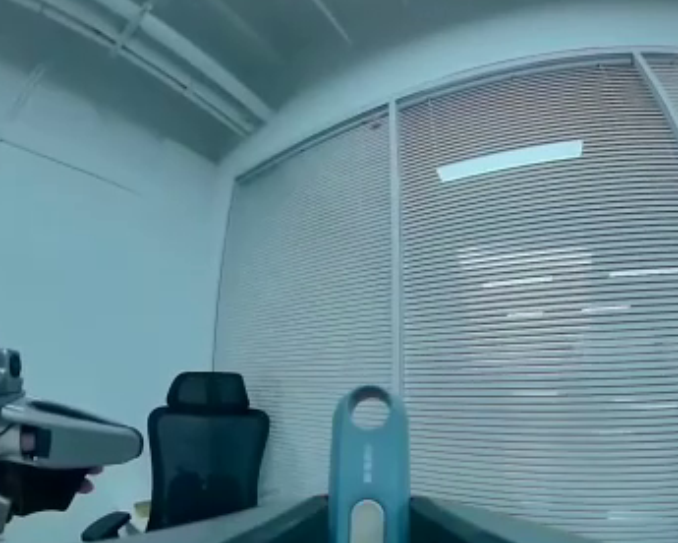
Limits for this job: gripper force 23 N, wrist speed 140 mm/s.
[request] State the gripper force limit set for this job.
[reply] The gripper force limit is 23 N.
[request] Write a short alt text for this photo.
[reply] A blue tool with a round hole stands in front of a mesh office chair and a wall of windows with closed blinds.
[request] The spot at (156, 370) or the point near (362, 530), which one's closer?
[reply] point near (362, 530)
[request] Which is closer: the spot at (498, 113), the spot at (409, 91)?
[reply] spot at (498, 113)
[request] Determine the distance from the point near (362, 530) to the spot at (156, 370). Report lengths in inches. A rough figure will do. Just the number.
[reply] 70
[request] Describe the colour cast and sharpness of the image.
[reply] The image has a strong blue-green tint and looks rather soft, with little fine detail.
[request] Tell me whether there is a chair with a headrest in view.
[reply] Yes, there is.
